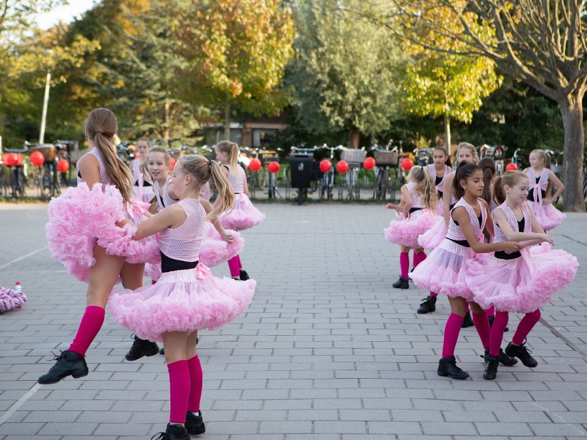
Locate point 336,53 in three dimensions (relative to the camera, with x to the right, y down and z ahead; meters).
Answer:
(2.02, -7.77, 32.84)

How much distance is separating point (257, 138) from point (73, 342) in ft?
169

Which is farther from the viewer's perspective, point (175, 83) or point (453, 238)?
point (175, 83)

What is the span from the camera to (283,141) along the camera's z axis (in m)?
41.2

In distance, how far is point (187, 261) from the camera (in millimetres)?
4248

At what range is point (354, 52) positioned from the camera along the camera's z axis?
3280 cm

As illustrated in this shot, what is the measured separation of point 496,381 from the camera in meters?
5.24

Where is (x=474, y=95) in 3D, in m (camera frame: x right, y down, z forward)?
(6.94, -4.76, 26.96)

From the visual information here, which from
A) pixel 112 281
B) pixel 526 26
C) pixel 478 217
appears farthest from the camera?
pixel 526 26

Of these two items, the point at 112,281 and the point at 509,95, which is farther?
the point at 509,95

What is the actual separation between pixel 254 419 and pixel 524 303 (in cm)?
212

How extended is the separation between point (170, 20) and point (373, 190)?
69.1 ft

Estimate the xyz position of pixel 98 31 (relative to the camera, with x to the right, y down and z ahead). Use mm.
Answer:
(-11270, -10873, 40996)

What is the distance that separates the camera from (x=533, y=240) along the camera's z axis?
5.11 meters

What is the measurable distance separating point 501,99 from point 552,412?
104 feet

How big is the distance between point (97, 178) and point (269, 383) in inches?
75.3

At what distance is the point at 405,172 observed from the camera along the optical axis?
74.2 feet

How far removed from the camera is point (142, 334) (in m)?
4.07

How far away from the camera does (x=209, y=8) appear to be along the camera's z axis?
29949mm

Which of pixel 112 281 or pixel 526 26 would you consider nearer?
pixel 112 281

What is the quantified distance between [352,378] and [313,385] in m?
0.34

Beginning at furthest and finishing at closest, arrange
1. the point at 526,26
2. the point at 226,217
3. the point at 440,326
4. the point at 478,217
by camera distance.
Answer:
1. the point at 526,26
2. the point at 226,217
3. the point at 440,326
4. the point at 478,217

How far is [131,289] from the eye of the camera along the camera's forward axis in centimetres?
481
